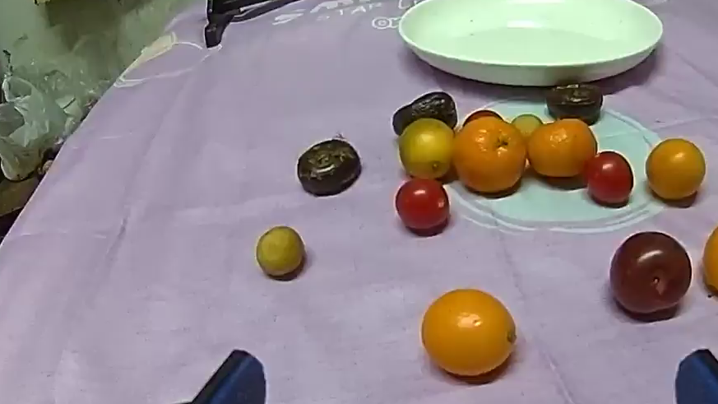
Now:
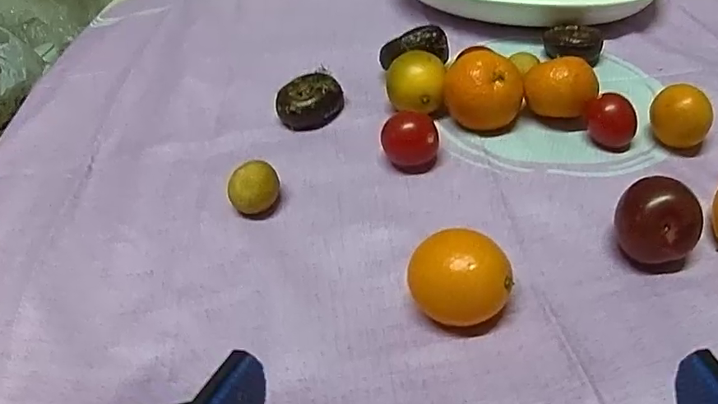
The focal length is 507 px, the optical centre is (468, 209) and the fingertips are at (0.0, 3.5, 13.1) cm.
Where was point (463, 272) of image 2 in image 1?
[469, 328]
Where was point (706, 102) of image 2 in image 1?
[698, 155]
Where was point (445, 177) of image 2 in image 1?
[455, 238]
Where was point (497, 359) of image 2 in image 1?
out of view
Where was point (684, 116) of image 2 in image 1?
[678, 170]
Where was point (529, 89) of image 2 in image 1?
[532, 151]
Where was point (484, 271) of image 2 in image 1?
[488, 326]
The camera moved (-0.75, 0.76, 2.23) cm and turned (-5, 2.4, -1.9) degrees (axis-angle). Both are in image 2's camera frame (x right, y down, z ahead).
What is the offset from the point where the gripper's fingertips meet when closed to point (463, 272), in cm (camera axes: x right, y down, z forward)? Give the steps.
Match in image 1: (469, 328)
Lens distortion: small
Without the rotation = (469, 328) rotated by (5, -2.4, 1.9) degrees = (445, 282)
Disparity in x = 445 - 463 = -18 px
Pixels from centre = 445 - 468 = -23 px
Depth = (focal length * move right - pixels from centre * move ahead) / disparity = (507 * (-0.75) - (-23) * 2.23) / (-18) = (-380.25 - (-51.29)) / (-18) = -328.96 / (-18) = 18.3 cm
Right of the camera = (x - centre x) * depth / focal length = (463 - 468) * 18.3 / 507 = -0.2 cm
Down from the camera = (y - centre y) * depth / focal length = (272 - 209) * 18.3 / 507 = 2.3 cm
From the fingertips = (right, down, depth) - fingertips = (-0.2, 2.3, 18.3) - (0.0, 3.5, 13.1) = (-0.2, -1.2, 5.2) cm
Between the fingers? no
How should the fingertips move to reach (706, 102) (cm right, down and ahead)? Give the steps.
Match in image 1: (698, 155)
Lens distortion: too large to triangulate
Depth by eye ≈ 25.8 cm
Right of the camera ≈ 13.4 cm
Down from the camera ≈ -6.0 cm
From the fingertips = (right, down, depth) - fingertips = (13.4, -6.0, 25.8) - (0.0, 3.5, 13.1) = (13.4, -9.5, 12.7) cm
Between the fingers? no
